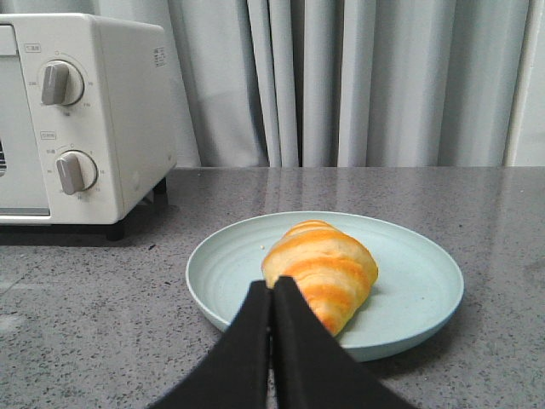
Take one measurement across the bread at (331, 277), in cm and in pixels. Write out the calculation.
Actual size ≈ 7.3 cm
Opposite edges: (281, 239), (364, 302)
Size in pixels = √((364 − 281)² + (302 − 239)²) = 104 px
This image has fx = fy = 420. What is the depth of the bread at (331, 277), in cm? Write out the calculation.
Depth = focal length × actual size / size in pixels = 420 × 7.3 / 104 = 29.5 cm
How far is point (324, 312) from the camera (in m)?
0.253
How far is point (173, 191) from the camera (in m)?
0.559
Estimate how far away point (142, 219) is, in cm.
46.5
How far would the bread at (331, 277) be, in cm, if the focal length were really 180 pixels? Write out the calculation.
Depth = focal length × actual size / size in pixels = 180 × 7.3 / 104 = 12.6 cm
